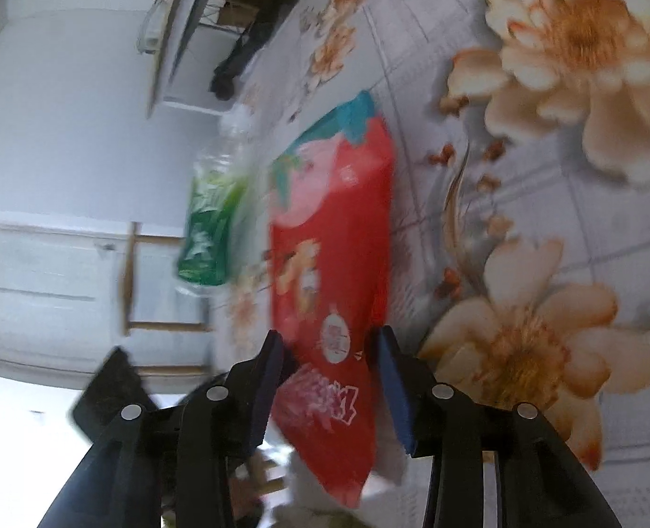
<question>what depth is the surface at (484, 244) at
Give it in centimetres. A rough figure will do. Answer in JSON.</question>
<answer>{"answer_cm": 9}</answer>
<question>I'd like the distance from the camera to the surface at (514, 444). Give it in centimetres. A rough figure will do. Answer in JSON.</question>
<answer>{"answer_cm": 5}</answer>
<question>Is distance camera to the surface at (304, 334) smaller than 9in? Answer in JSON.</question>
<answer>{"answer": true}</answer>
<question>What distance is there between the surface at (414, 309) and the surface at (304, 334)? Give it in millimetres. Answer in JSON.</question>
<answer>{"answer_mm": 66}</answer>
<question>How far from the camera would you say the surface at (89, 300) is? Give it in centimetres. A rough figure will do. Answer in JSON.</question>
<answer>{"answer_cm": 131}</answer>
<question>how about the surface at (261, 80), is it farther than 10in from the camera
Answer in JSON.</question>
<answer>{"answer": true}</answer>
